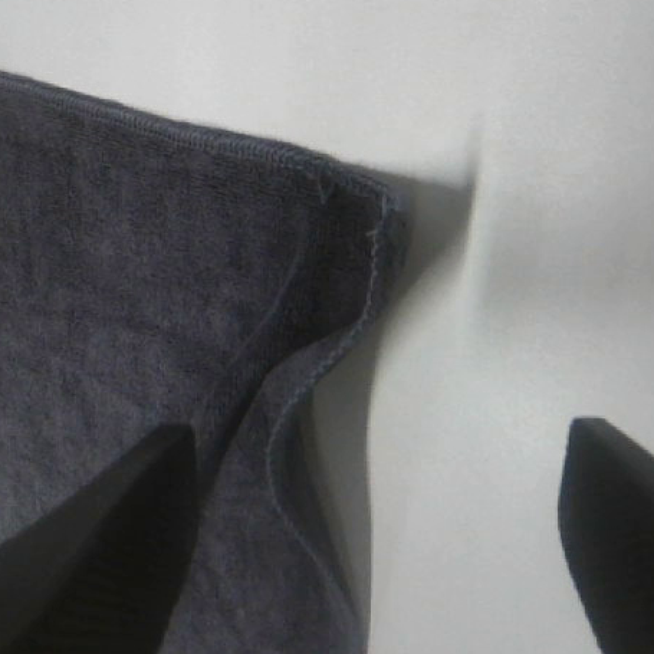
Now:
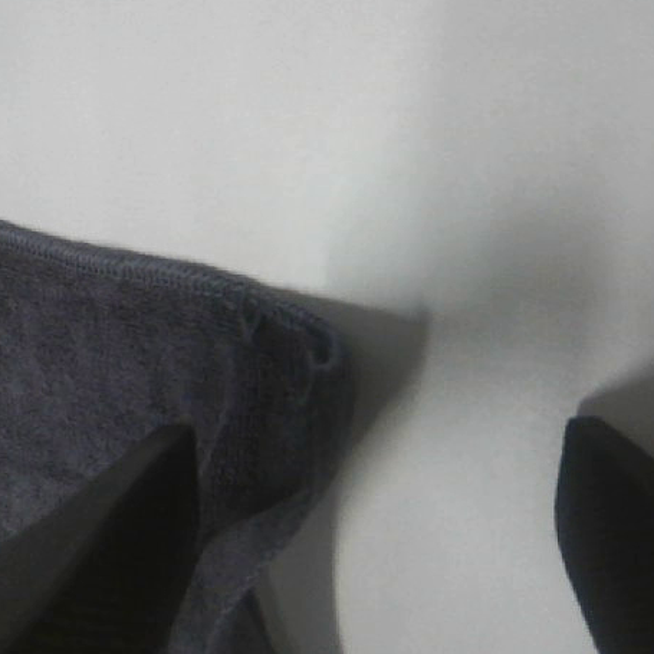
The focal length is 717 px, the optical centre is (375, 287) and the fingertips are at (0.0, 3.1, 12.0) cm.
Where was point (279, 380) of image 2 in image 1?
[344, 240]
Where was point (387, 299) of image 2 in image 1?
[443, 173]
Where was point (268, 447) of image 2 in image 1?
[327, 297]
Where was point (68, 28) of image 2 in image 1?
out of view
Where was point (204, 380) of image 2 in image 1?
[278, 240]
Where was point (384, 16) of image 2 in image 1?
out of view
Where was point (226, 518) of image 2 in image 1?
[287, 352]
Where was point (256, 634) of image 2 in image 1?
[298, 445]
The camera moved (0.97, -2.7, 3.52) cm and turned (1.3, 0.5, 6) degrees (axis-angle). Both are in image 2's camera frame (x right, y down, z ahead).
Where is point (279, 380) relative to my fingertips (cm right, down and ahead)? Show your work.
In image 1: (344, 240)
Lens distortion: small
Corrected for the turn = (344, 240) rotated by (-1.3, -0.5, -6) degrees = (334, 260)
Parallax in y = 260 - 380 = -120 px
Pixels from centre = 260 - 287 = -27 px
Depth = (focal length * move down - pixels from centre * move ahead) / parallax = (717 * (-2.7) - (-27) * 3.52) / (-120) = (-1935.9 - (-95.04)) / (-120) = -1840.86 / (-120) = 15.3 cm
Right of the camera = (x - centre x) * depth / focal length = (279 - 375) * 15.3 / 717 = -2.0 cm
Down from the camera = (y - centre y) * depth / focal length = (380 - 287) * 15.3 / 717 = 2.0 cm
Offset = (right, down, depth) - fingertips = (-2.0, 2.0, 15.3) - (0.0, 3.1, 12.0) = (-2.0, -1.1, 3.3) cm
Between the fingers? no
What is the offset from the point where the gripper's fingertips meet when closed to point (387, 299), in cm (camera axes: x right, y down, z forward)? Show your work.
In image 1: (443, 173)
Lens distortion: small
Corrected for the turn = (443, 173) rotated by (-1.3, -0.5, -6) degrees = (425, 184)
Parallax in y = 184 - 299 = -115 px
Pixels from centre = 184 - 287 = -103 px
Depth = (focal length * move down - pixels from centre * move ahead) / parallax = (717 * (-2.7) - (-103) * 3.52) / (-115) = (-1935.9 - (-362.56)) / (-115) = -1573.34 / (-115) = 13.7 cm
Right of the camera = (x - centre x) * depth / focal length = (387 - 375) * 13.7 / 717 = 0.2 cm
Down from the camera = (y - centre y) * depth / focal length = (299 - 287) * 13.7 / 717 = 0.2 cm
Offset = (right, down, depth) - fingertips = (0.2, 0.2, 13.7) - (0.0, 3.1, 12.0) = (0.2, -2.9, 1.7) cm
Between the fingers? no
